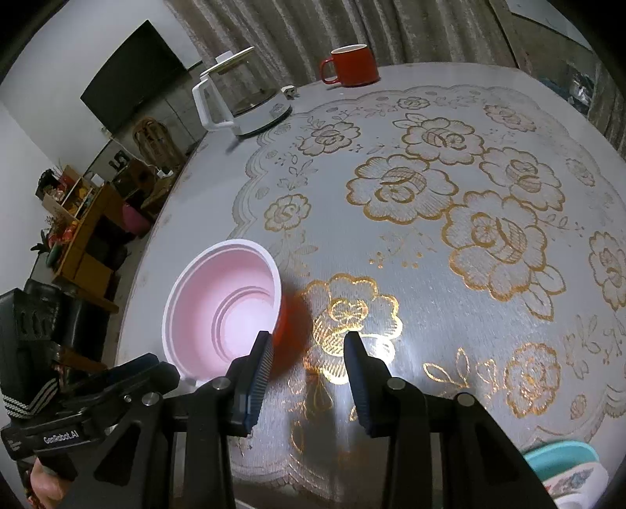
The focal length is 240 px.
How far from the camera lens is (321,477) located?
12.5 cm

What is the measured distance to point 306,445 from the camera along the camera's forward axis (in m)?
0.141

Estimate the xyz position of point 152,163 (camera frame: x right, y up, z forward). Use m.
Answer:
(-1.422, 1.014, 1.693)

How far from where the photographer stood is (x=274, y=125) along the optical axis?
15.54 inches

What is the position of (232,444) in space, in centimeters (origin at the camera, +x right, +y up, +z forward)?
(-6.3, -14.3, 15.7)

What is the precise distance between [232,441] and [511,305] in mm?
245

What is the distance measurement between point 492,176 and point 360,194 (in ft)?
0.493

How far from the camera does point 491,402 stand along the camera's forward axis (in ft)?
0.354

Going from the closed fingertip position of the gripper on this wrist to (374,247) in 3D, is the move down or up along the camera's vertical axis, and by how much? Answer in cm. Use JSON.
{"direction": "up", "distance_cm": 5.9}

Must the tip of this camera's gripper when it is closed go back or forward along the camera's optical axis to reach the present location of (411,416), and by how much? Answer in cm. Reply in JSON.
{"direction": "back", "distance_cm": 7.2}

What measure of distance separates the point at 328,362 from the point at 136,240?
2960 mm

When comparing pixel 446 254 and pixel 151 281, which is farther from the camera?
pixel 151 281

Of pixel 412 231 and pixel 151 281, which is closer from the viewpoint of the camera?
pixel 412 231

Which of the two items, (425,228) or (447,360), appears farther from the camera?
(425,228)

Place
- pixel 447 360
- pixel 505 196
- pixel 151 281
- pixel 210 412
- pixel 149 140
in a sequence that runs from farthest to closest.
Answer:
pixel 149 140, pixel 151 281, pixel 505 196, pixel 447 360, pixel 210 412

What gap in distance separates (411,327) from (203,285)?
6.94 inches

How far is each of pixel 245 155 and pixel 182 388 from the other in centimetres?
36.2

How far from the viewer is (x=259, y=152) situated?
0.356 meters

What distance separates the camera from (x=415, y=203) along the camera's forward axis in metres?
0.202

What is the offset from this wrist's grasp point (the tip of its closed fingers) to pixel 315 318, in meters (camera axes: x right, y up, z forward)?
(0.005, 0.002, 0.058)

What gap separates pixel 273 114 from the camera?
373mm

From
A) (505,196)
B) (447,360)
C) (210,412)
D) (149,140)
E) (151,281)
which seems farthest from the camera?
(149,140)

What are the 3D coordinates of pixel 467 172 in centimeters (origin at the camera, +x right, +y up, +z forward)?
(16.8, 10.6, 19.5)

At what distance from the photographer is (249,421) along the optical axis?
6.5 cm

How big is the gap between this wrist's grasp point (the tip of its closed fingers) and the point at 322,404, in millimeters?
62

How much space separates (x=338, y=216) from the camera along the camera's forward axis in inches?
8.96

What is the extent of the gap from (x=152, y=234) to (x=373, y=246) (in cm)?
39.3
